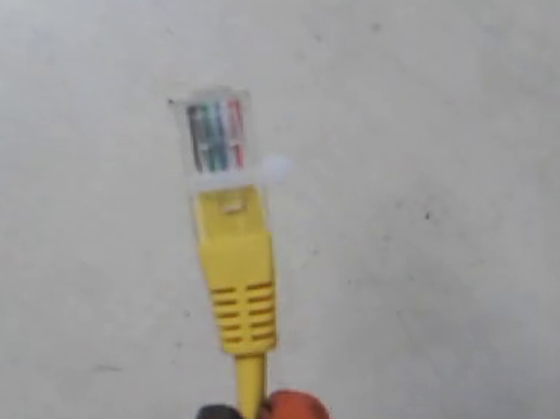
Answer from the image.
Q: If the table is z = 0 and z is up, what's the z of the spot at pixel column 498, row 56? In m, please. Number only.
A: 0.000
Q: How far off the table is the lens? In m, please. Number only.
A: 0.184
